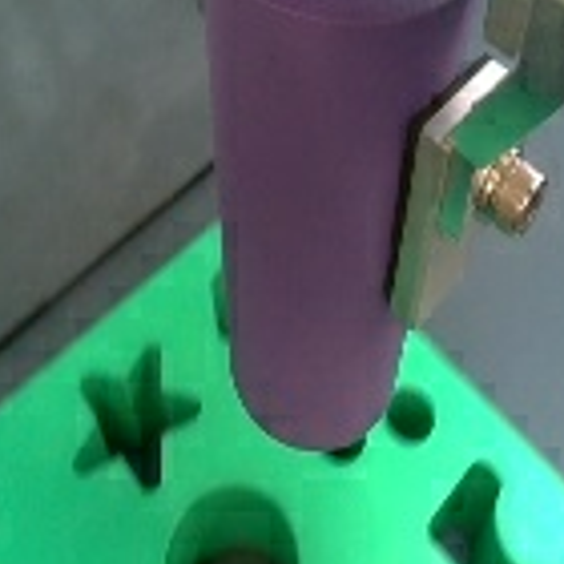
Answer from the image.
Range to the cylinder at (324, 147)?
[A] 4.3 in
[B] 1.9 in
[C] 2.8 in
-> [A]
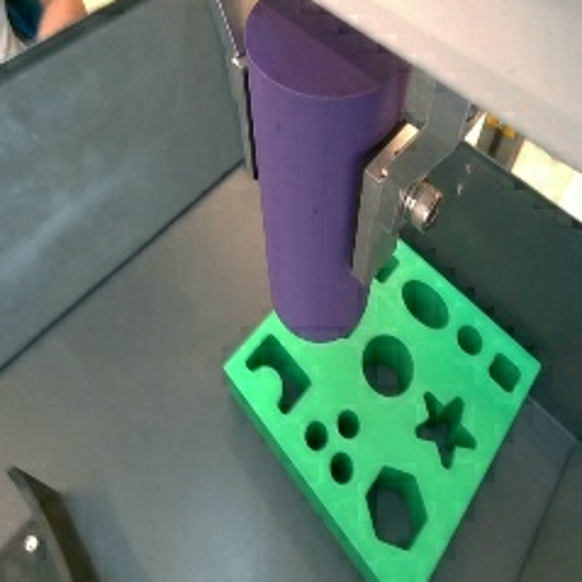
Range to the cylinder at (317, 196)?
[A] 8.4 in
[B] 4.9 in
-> [B]
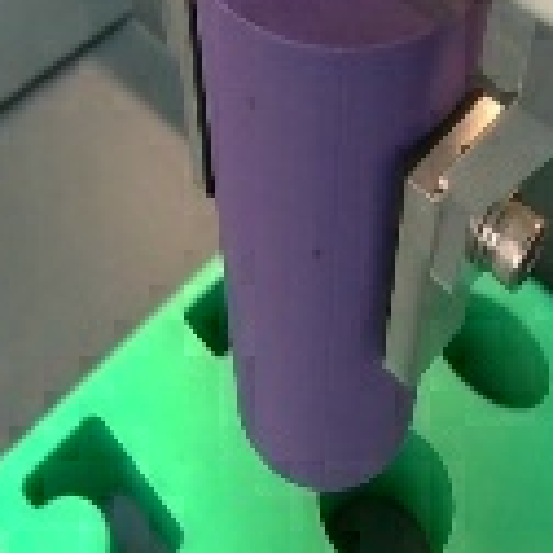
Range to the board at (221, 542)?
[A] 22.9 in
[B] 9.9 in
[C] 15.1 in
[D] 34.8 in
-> [B]
